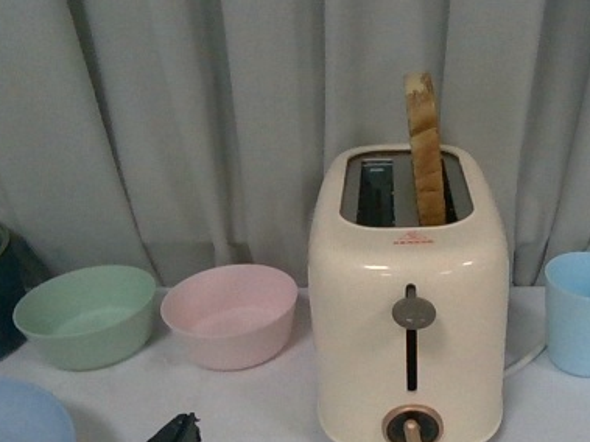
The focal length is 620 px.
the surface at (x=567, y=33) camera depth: 19.0 inches
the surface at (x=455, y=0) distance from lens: 18.3 inches
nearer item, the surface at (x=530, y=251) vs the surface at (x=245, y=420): the surface at (x=245, y=420)
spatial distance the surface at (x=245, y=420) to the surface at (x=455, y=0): 14.0 inches
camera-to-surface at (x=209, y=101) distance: 21.3 inches
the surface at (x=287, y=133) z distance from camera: 21.1 inches
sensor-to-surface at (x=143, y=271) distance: 23.9 inches
